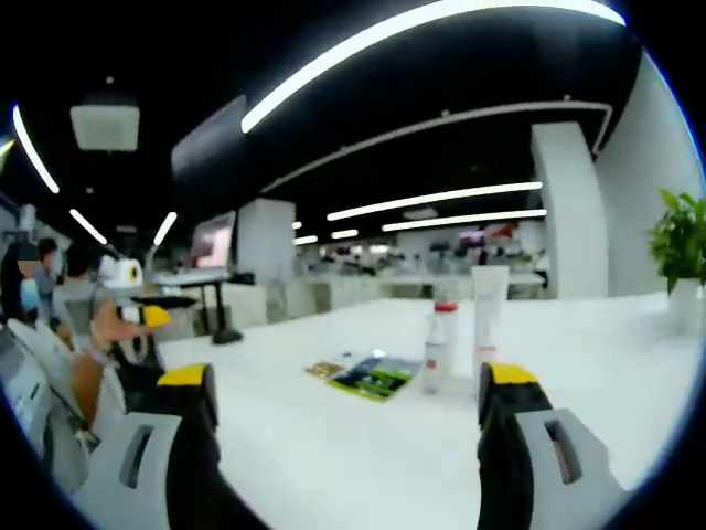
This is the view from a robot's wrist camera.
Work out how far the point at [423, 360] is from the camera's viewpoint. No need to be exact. The camera is 43 centimetres from the point at [423, 360].
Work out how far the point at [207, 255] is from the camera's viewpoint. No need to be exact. The camera is 86 centimetres from the point at [207, 255].
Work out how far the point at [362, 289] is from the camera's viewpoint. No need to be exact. The camera is 306 centimetres from the point at [362, 289].
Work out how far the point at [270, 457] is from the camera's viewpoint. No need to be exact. The camera is 17 centimetres from the point at [270, 457].
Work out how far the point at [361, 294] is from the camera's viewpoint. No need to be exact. The camera is 307 centimetres from the point at [361, 294].
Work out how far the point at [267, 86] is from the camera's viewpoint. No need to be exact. The camera is 191 centimetres from the point at [267, 86].
